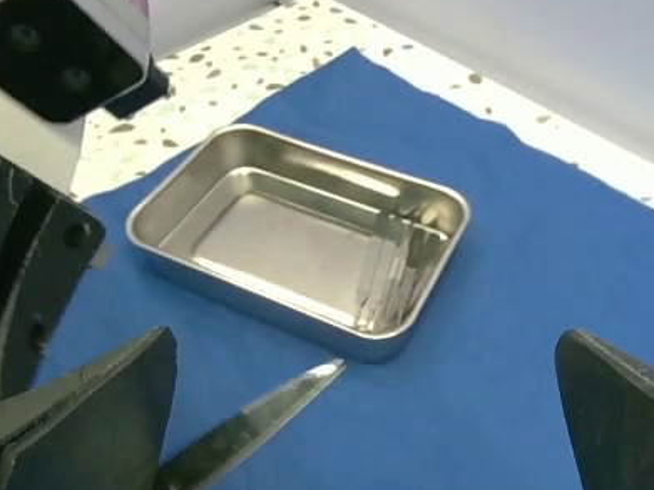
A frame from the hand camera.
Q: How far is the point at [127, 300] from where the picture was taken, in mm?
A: 516 mm or so.
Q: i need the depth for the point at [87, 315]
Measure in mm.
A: I'd say 510 mm.
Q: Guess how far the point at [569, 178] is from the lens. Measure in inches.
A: 23 in from the camera.
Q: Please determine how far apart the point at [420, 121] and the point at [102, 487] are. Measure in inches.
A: Just about 23 in.
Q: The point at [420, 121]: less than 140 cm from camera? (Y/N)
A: Y
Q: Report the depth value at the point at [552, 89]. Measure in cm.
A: The point at [552, 89] sits about 67 cm away.
